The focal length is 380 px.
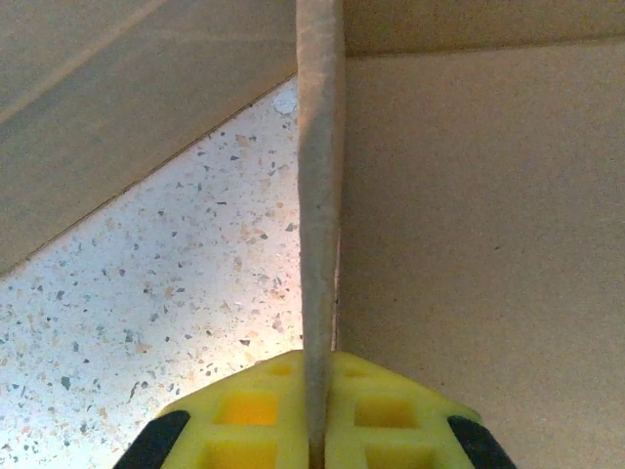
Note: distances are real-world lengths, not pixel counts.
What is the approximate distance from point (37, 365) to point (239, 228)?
0.08 meters

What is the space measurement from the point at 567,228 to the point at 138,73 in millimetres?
140

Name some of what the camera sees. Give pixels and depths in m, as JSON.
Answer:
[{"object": "upright cardboard wall", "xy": [319, 196], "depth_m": 0.056}]

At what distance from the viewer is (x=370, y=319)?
0.339 ft

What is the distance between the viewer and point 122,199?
0.13m

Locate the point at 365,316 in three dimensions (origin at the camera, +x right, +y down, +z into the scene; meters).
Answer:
(0.014, 0.022, 0.104)

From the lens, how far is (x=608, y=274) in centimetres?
9.4

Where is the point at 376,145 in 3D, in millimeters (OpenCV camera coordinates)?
(18, -25, 107)

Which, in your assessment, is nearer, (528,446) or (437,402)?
(437,402)

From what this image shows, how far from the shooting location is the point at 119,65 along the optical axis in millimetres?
131

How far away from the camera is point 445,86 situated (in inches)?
4.12

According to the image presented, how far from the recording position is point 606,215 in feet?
0.31

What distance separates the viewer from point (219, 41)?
0.415 feet

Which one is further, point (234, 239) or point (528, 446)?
point (234, 239)

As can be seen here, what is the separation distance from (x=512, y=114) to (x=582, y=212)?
3.1cm

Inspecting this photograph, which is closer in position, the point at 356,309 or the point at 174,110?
the point at 356,309

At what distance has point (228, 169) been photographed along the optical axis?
0.402 feet
